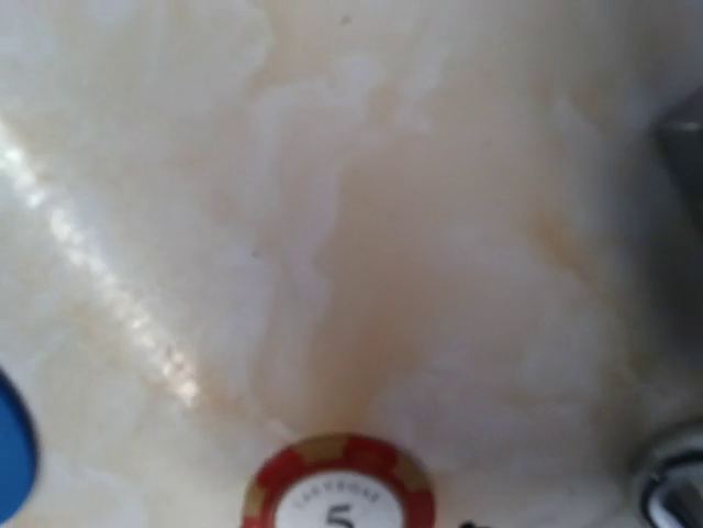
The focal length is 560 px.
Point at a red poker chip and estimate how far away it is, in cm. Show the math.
Location: (335, 481)
Opposite edges: (253, 481), (428, 481)
Apparent size = 428 - 253 = 175 px
True size ≈ 3.5 cm
Distance from the camera = focal length · true size / apparent size = 560 · 3.5 / 175 = 11.2 cm
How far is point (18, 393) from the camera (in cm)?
10.1
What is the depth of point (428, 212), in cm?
9.6
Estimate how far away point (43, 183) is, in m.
0.092
